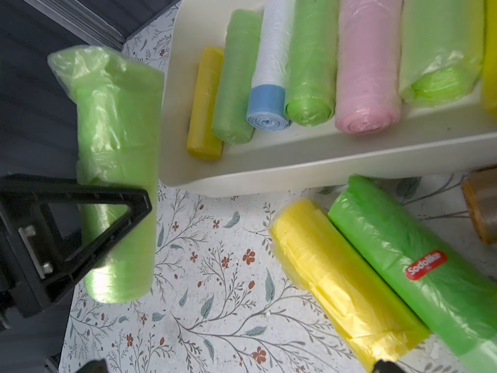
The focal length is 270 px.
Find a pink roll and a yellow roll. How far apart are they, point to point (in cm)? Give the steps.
Pink roll: at (370, 4), depth: about 21.8 cm
Yellow roll: at (381, 330), depth: about 17.7 cm
Gap across the image: about 22.8 cm
Depth gap = 21.8 - 17.7 = 4.1 cm
Distance = sqrt(gap across the image^2 + depth gap^2) = sqrt(22.8^2 + 4.1^2) = 23.2 cm
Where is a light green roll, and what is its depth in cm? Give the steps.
Position in the image: (310, 93)
Opposite edges: (289, 52), (336, 55)
Span in the image = sqrt((336 - 289)^2 + (55 - 52)^2) = 47 px
Real span: about 4.3 cm
Depth = focal length * real span / span in the image = 270 * 4.3 / 47 = 24.7 cm
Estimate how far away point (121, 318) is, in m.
0.449
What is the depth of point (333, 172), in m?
0.209
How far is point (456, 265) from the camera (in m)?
0.168
